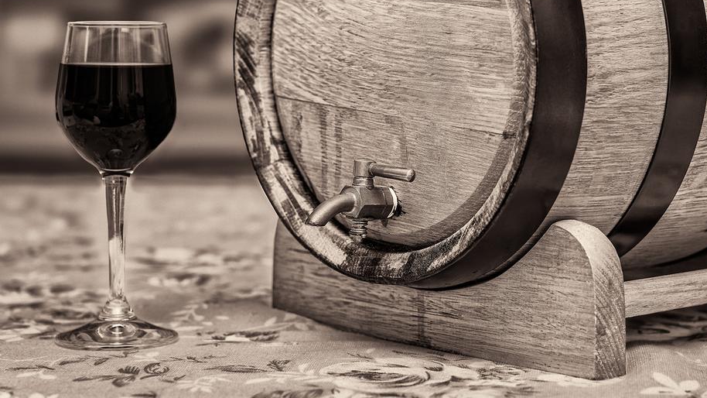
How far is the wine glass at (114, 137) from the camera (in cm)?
107.7
